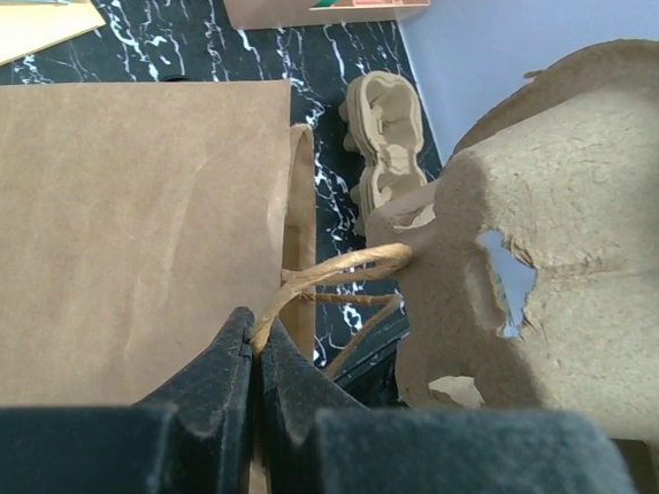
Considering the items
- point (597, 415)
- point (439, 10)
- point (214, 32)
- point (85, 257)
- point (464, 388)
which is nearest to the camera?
point (597, 415)

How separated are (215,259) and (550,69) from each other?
0.113 meters

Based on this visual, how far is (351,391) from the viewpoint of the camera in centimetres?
60.5

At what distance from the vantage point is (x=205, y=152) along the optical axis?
187mm

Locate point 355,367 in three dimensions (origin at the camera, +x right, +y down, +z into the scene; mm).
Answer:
(30, 147, 615)

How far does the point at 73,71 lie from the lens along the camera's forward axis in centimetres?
42.6

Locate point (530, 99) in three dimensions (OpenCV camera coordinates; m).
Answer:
(0.050, -0.037, 0.133)

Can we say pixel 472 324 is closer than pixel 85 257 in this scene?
Yes

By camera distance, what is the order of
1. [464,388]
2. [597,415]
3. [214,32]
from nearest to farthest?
[597,415], [464,388], [214,32]

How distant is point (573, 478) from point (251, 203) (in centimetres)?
15.6

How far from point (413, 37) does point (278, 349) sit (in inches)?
30.23

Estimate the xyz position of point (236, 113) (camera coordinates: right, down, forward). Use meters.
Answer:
(-0.037, -0.052, 0.193)

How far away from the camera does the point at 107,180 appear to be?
184mm

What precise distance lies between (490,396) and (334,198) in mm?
525

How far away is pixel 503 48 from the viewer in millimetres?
719

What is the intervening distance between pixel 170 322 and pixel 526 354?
0.113m

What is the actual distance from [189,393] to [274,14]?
1.822ft

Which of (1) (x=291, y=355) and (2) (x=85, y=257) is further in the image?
(2) (x=85, y=257)

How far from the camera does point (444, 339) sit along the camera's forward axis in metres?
0.123

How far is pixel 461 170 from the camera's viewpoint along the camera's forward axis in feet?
0.372

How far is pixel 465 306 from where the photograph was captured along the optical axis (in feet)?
0.370

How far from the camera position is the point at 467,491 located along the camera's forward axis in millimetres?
31
